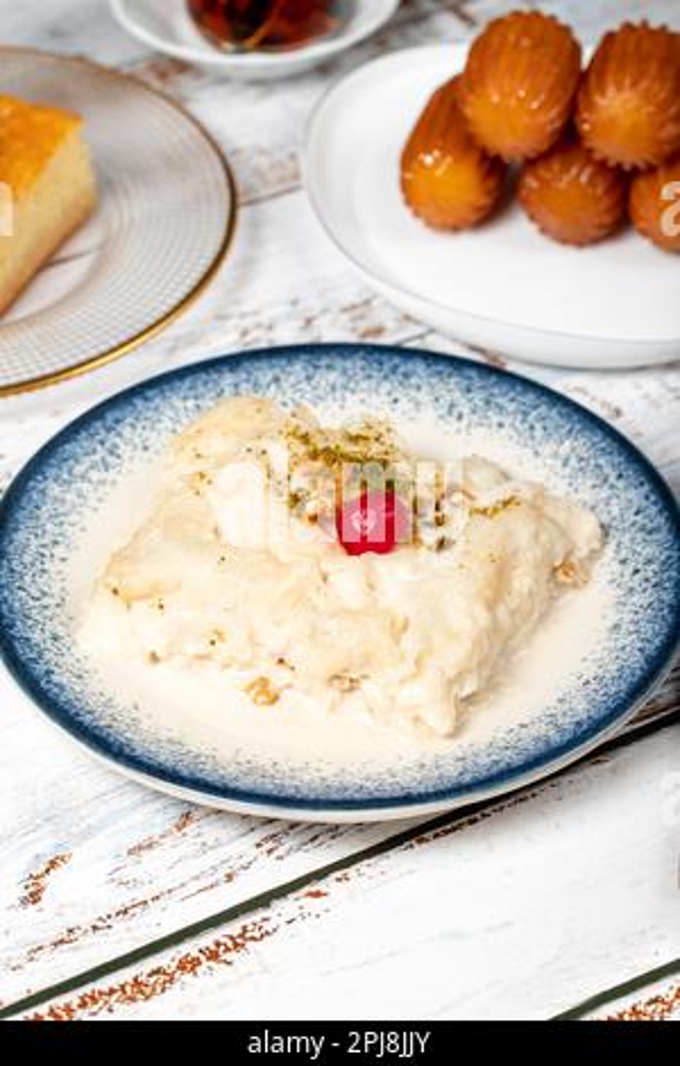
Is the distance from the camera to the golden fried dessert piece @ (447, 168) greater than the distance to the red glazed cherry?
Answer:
Yes.
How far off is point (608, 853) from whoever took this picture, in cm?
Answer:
Its depth is about 67cm.
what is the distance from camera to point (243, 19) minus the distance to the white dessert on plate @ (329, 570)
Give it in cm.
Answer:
It's 28cm deeper.
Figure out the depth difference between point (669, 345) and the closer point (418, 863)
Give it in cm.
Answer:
Point (669, 345) is 14cm farther back.
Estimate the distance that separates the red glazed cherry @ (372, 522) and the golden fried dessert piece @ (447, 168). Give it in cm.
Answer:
22cm or so.
